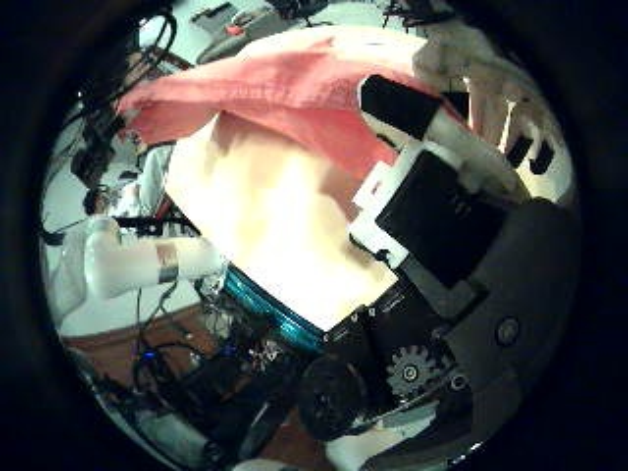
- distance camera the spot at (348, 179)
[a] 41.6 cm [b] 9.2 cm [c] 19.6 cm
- c
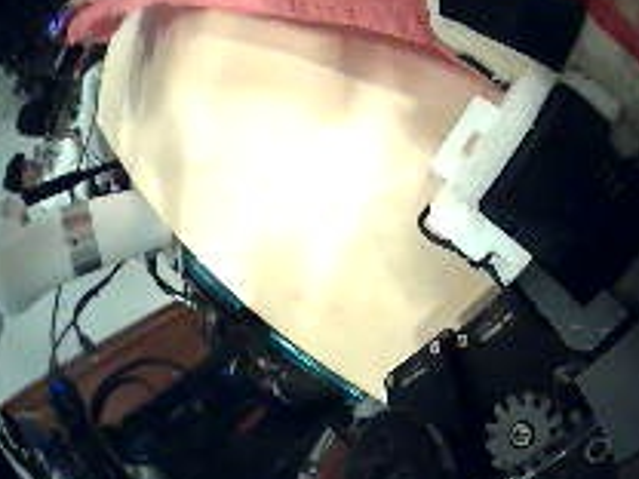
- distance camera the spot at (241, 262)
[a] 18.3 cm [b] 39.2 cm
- a
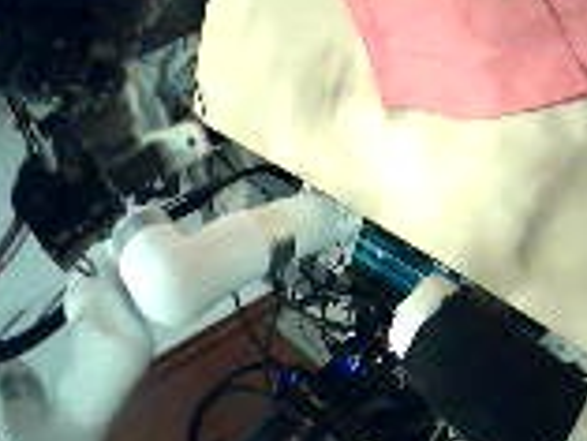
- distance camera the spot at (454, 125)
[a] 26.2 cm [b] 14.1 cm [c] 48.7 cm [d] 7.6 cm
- a
